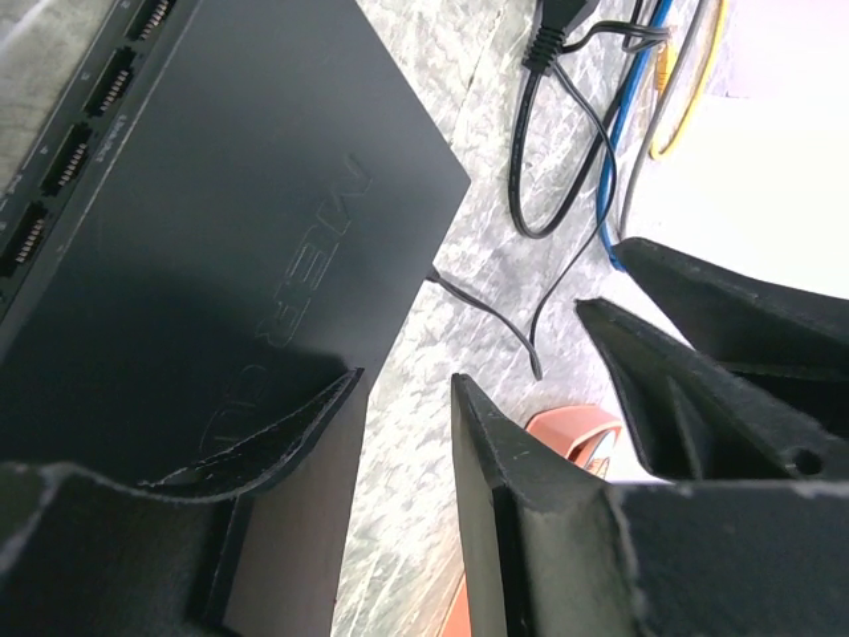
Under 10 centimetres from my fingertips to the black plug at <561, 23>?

Nope

